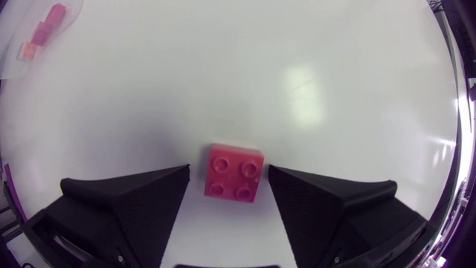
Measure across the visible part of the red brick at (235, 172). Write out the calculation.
Actual size: about 3.2 cm
Edge pixels: (206, 168), (260, 177)
Apparent size = sqrt((260 - 206)^2 + (177 - 168)^2) = 55 px
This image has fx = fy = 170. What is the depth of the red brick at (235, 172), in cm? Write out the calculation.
Distance from the camera = focal length * actual size / apparent size = 170 * 3.2 / 55 = 9.9 cm
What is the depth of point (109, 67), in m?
0.113
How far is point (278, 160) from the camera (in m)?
0.115
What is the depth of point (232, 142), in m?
0.115
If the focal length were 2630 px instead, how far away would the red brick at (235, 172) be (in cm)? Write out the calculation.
Distance from the camera = focal length * actual size / apparent size = 2630 * 3.2 / 55 = 153.0 cm
